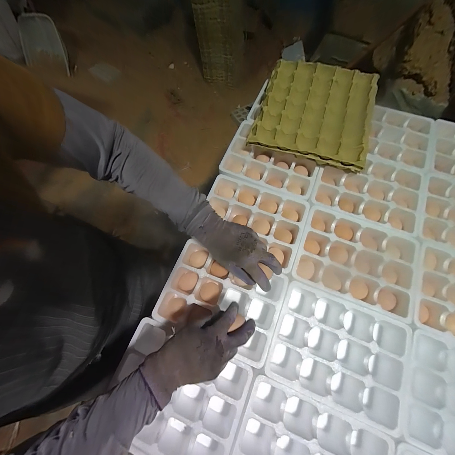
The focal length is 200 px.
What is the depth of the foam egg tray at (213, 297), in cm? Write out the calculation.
Edges: (166, 281), (274, 329)
Actual span ≈ 26.2 cm
Span in the image = sqrt((274 - 166)^2 + (329 - 281)^2) = 118 px
Distance from the camera = focal length * actual span / span in the image = 200 * 26.2 / 118 = 44.4 cm
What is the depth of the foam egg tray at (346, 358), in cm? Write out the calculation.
Edges: (279, 328), (401, 379)
Actual span ≈ 27.2 cm
Span in the image = sqrt((401 - 279)^2 + (379 - 328)^2) = 132 px
Distance from the camera = focal length * actual span / span in the image = 200 * 27.2 / 132 = 41.2 cm
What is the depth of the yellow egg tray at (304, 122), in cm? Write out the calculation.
Edges: (260, 103), (370, 127)
Actual span ≈ 30.0 cm
Span in the image = sqrt((370 - 260)^2 + (127 - 103)^2) = 113 px
Distance from the camera = focal length * actual span / span in the image = 200 * 30.0 / 113 = 53.1 cm
